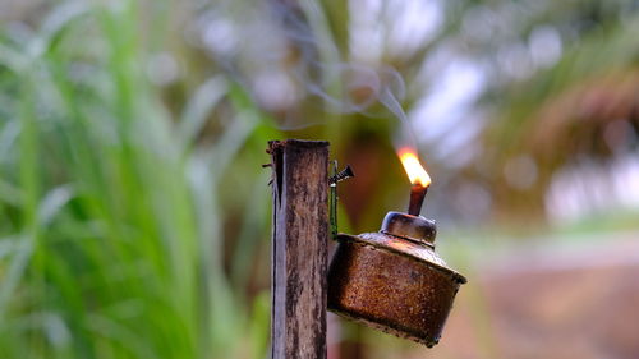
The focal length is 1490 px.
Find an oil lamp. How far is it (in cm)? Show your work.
Pixel: (395, 271)
Edge pixels: (390, 332), (408, 148)
Size in the image = √((408 − 390)² + (332 − 148)²) = 185 px
Physical size ≈ 11.0 cm
Distance from the camera = focal length × physical size / size in the image = 1490 × 11.0 / 185 = 88.6 cm
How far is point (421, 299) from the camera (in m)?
0.888
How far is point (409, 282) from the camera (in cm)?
88.5
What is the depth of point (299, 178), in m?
0.869
